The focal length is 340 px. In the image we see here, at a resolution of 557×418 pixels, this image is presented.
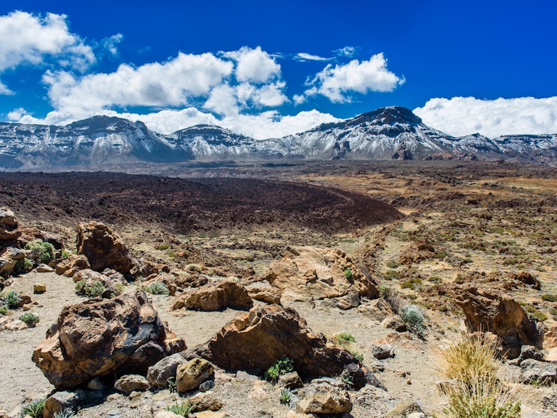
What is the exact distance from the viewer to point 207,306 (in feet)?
27.0

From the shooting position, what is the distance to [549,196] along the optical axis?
42744 millimetres

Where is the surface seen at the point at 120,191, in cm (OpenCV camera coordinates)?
(-2139, -232, 4623)

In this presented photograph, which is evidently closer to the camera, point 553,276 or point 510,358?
point 510,358

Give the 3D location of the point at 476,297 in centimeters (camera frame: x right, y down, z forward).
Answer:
(431, 193, 723)

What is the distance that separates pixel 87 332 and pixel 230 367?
203 cm

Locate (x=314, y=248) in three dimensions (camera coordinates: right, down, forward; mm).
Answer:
(1356, 1458, 12496)

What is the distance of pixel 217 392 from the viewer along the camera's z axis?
14.7ft

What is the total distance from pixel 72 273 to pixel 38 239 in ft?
8.80

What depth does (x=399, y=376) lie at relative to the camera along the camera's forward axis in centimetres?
575

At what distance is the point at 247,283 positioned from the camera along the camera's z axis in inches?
475

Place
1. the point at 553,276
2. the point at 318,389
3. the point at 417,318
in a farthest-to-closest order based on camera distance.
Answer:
the point at 553,276 > the point at 417,318 > the point at 318,389

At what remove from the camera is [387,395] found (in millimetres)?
4658

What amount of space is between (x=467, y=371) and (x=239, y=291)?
18.4 ft

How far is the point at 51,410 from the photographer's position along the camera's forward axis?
13.2ft

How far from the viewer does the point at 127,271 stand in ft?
39.7

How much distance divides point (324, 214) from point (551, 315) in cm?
2916

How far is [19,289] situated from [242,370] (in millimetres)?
7168

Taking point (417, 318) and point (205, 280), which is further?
point (205, 280)

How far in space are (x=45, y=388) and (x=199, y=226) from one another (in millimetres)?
28759

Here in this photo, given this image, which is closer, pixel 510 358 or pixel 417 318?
pixel 510 358

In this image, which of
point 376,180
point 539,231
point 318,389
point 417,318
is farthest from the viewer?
point 376,180

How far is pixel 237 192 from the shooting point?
190 feet
